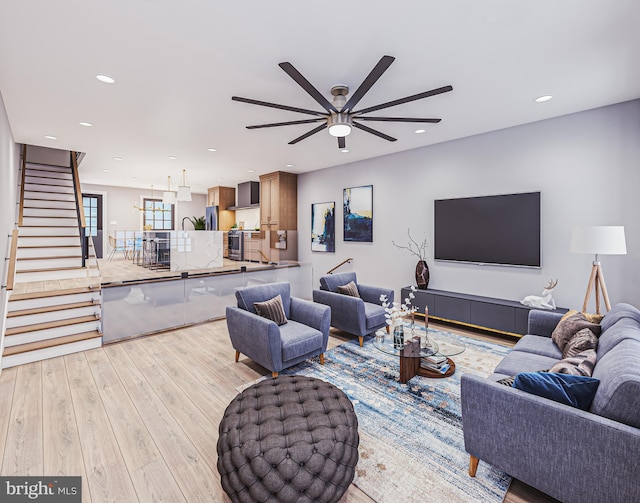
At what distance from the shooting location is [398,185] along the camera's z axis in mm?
5602

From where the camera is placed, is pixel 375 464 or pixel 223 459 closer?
pixel 223 459

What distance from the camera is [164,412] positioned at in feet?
8.38

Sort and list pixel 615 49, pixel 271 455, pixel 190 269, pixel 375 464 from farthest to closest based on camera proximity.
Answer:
pixel 190 269 > pixel 615 49 > pixel 375 464 > pixel 271 455

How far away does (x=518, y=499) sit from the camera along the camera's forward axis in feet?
5.74

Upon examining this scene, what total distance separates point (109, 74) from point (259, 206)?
556cm

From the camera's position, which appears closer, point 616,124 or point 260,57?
point 260,57

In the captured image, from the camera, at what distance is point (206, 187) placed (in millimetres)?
10109

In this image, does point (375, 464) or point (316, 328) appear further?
point (316, 328)

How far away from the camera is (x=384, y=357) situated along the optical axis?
3.60 metres

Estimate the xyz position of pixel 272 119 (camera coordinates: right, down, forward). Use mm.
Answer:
(-597, -1660, 3949)

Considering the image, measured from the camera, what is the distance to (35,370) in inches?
130

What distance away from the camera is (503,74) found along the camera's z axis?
2.85 meters

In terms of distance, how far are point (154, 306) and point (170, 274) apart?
0.50 meters

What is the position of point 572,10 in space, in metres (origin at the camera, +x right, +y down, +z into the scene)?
(1.64, -1.56, 2.04)

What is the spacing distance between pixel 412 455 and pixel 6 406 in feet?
10.8

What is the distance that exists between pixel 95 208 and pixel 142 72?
9.27 m

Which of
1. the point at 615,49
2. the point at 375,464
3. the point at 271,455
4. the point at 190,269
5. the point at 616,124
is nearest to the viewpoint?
the point at 271,455

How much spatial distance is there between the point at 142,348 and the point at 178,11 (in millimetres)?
3580

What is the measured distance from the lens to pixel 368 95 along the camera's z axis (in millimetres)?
3244

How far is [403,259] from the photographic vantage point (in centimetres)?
558

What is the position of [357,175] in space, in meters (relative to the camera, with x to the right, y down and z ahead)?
(0.75, -1.51, 6.25)

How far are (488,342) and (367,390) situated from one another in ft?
7.01
